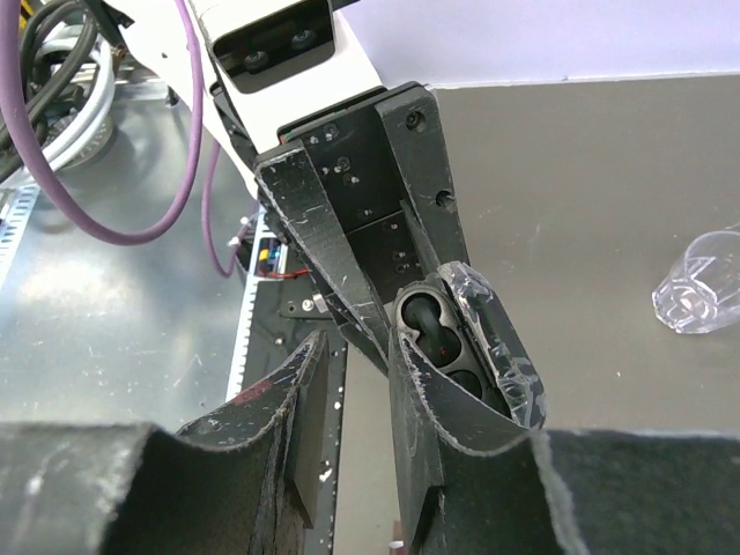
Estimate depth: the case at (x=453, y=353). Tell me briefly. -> The distance from the camera to the case at (x=453, y=353) is 16.3 cm.
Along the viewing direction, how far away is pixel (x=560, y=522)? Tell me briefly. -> From the viewpoint of this photo, pixel (x=560, y=522) is 3.2 cm away.
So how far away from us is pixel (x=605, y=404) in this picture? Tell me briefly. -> In camera coordinates, pixel (x=605, y=404) has a depth of 45.4 cm.
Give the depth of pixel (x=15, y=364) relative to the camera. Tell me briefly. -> From the viewpoint of this photo, pixel (x=15, y=364) is 54.0 cm away.
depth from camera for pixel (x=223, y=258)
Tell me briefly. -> Measured from the camera, pixel (x=223, y=258) is 57.0 cm away.
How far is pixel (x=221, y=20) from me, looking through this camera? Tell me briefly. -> Measured from the camera, pixel (x=221, y=20) is 13.6 cm away.
